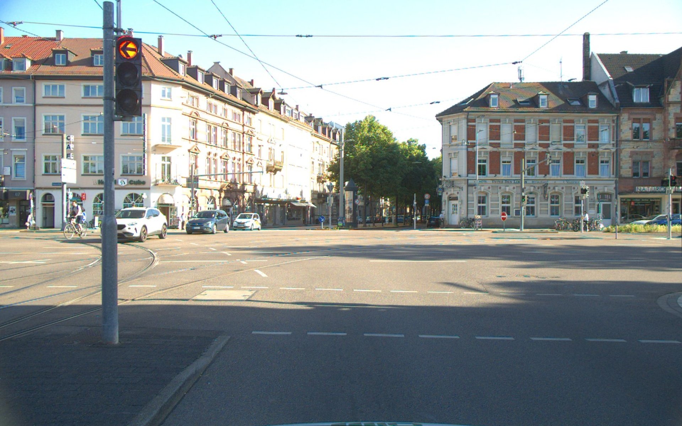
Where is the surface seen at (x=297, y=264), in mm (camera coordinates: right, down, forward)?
(-1314, 1393, 15201)

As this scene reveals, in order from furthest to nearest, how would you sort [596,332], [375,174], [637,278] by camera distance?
1. [375,174]
2. [637,278]
3. [596,332]

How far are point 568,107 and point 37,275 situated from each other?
55.3 meters

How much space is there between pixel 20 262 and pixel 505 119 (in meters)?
50.1

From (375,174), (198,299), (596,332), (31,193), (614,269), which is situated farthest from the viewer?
(375,174)

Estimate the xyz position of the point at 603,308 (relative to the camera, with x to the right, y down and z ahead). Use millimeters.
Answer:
(4147, 1526, 9256)

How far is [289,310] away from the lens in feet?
27.5

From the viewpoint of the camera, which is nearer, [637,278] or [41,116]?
[637,278]

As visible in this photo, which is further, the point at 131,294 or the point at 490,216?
the point at 490,216

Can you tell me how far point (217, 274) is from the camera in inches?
506

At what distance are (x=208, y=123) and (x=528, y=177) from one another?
35.2 m

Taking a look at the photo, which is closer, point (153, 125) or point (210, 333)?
point (210, 333)

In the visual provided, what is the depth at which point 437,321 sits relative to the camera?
26.0 ft

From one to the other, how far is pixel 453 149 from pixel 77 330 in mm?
54599

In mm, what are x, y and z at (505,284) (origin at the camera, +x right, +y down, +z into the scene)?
(3328, 1489, 11977)

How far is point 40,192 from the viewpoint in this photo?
187 feet

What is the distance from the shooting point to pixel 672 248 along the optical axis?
22.5 m

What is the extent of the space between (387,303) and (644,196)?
57.3 m

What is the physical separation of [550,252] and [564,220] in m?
35.2

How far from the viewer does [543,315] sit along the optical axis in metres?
8.59

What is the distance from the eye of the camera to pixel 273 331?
23.3 feet

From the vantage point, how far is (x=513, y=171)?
190 feet

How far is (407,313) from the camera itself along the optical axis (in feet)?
27.6
